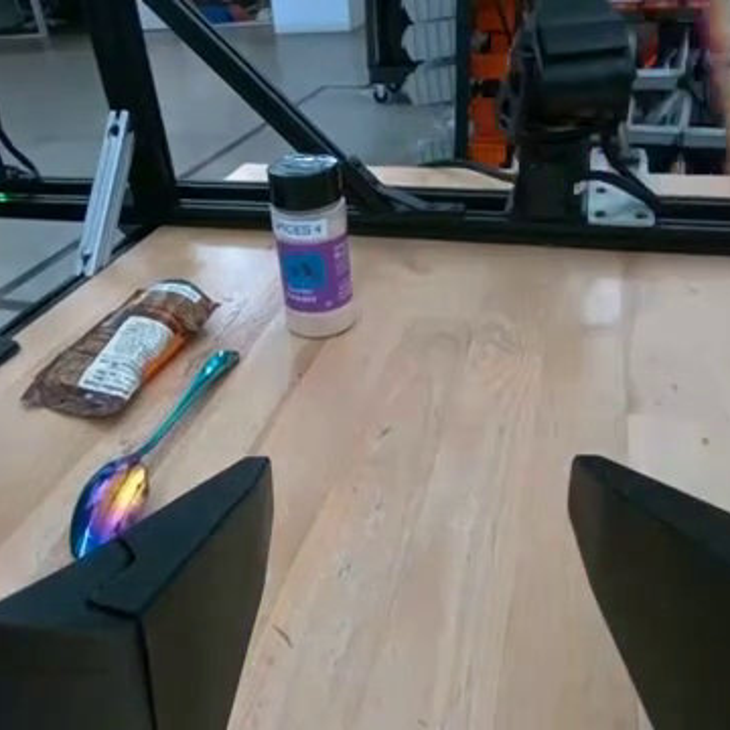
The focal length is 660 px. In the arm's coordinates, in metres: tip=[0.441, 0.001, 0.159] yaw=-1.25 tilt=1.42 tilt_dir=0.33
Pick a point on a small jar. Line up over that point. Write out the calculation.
Small jar: pixel (305, 181)
Where the gripper would land: below the image
Error right in the image ≈ -0.044 m
Error up in the image ≈ 0.303 m
Image right, in the arm's axes = (cos(yaw), sin(yaw)) = (cos(-1.25), sin(-1.25)) = (0.315, -0.949)
Image up, in the arm's axes = (-sin(yaw), cos(yaw)) = (0.949, 0.315)
Move = error right * image right + error up * image up = -0.044 * (0.315, -0.949) + 0.303 * (0.949, 0.315) = (0.274, 0.137) m
New position = tip + move = (0.441, 0.001) + (0.274, 0.137) = (0.715, 0.138) m
Distance to move = sqrt(0.274^2 + 0.137^2) = 0.306 m
Lined up before the move (within 0.02 m)? 0.306 >= 0.02, so no
